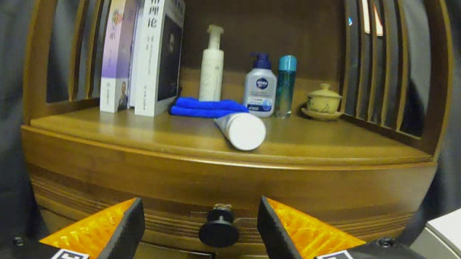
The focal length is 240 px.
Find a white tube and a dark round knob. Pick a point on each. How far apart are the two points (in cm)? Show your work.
White tube: at (242, 126), depth: about 22.8 cm
Dark round knob: at (217, 230), depth: about 16.9 cm
Gap across the image: about 9.7 cm
Depth gap = 22.8 - 16.9 = 5.9 cm
Straight-line distance = sqrt(gap across the image^2 + depth gap^2) = sqrt(9.7^2 + 5.9^2) = 11.4 cm
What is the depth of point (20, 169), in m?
0.614
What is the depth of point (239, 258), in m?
0.212
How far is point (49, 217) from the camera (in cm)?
25.1
